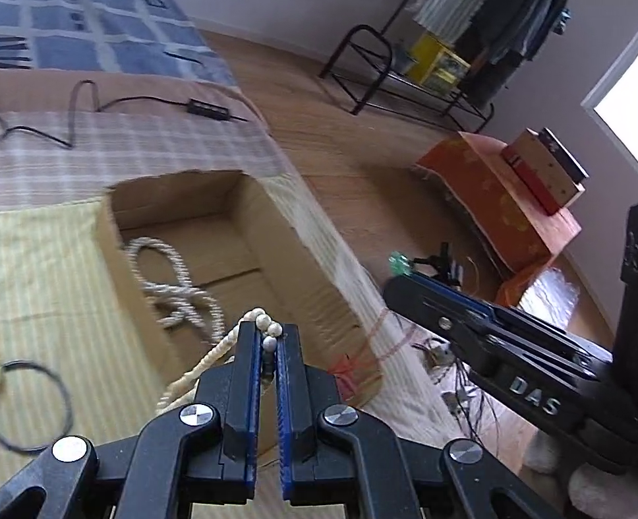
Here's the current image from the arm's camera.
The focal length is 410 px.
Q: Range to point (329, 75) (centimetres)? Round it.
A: Looks like 203 centimetres.
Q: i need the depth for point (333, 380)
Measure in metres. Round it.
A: Close to 0.10 metres.
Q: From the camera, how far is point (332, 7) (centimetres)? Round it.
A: Maybe 186 centimetres.
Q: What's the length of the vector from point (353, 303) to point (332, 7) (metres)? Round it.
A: 1.94 metres
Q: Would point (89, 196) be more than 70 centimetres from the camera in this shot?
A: no
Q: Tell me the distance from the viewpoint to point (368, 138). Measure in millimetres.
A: Looks like 1781 millimetres.
